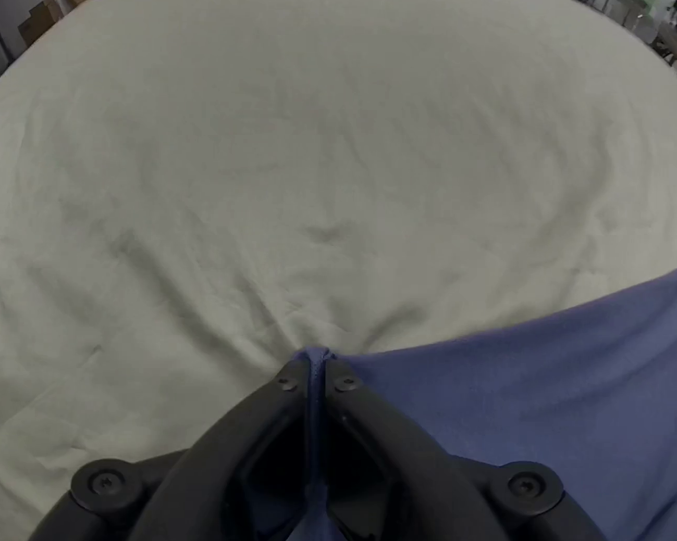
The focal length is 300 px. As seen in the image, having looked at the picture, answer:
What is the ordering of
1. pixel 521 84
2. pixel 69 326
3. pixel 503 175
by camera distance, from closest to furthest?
pixel 69 326
pixel 503 175
pixel 521 84

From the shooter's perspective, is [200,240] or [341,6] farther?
[341,6]

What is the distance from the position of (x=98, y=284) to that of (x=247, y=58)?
20.2 centimetres

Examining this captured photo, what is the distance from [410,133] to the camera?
16.2cm

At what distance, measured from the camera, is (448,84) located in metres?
0.18

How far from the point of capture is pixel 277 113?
0.540ft

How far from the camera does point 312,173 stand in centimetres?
14.9

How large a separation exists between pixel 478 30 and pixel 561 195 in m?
0.22

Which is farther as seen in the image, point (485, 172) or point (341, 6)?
point (341, 6)

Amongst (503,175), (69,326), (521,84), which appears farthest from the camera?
(521,84)

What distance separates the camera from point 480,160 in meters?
0.16

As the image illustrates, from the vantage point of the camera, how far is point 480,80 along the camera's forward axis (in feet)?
0.62

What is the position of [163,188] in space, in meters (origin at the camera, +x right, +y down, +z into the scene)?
(-0.098, -0.044, 0.143)

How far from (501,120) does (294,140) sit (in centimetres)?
14.8

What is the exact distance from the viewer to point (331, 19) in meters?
0.21

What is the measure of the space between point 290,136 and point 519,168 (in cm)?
14.4

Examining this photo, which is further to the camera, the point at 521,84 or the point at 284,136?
the point at 521,84

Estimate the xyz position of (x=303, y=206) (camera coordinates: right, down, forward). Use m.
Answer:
(-0.017, -0.031, 0.142)

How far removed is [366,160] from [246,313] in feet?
0.33

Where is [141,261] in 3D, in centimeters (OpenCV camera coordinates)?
(-9.9, -0.2, 12.8)

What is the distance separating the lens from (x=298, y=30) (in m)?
0.20

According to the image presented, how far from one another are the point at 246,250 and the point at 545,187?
182 millimetres

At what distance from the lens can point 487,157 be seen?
15.8 cm
